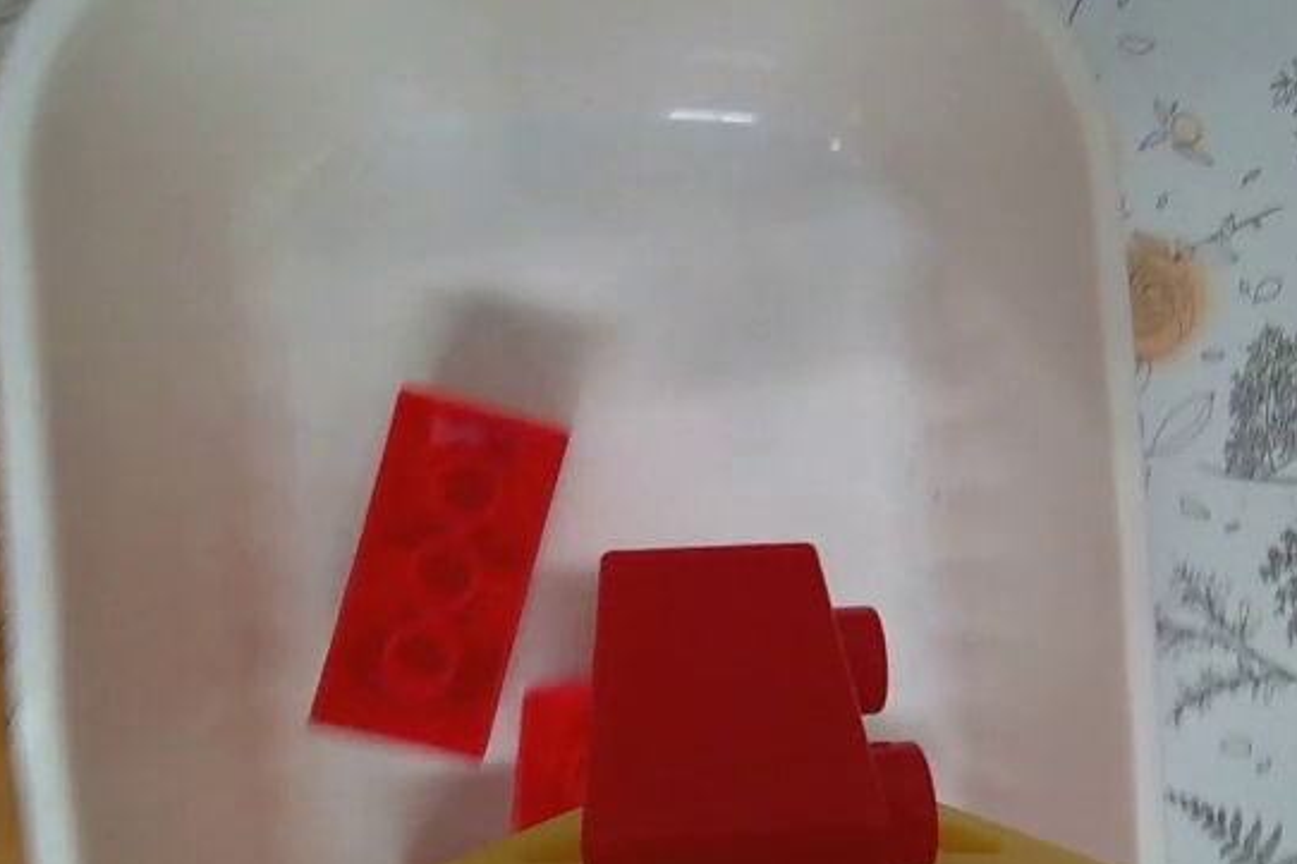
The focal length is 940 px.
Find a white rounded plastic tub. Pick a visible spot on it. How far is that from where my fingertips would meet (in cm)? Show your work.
Where the fingertips would meet: pixel (751, 850), depth ≈ 9.3 cm
White rounded plastic tub: pixel (1113, 353), depth ≈ 15.9 cm
Ahead = object depth − fingertip depth = 15.9 − 9.3 = 6.6 cm
Right of the fingertips ≈ 6.3 cm
Down from the fingertips ≈ -6.0 cm
Distance = √(ahead² + right² + down²) = √(6.6² + 6.3² + (-6.0)²) = 10.9 cm
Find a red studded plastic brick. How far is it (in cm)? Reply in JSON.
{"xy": [728, 759], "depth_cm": 6.0}
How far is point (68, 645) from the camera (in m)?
0.122
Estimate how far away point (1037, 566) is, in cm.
18.1
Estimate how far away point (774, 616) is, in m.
0.075
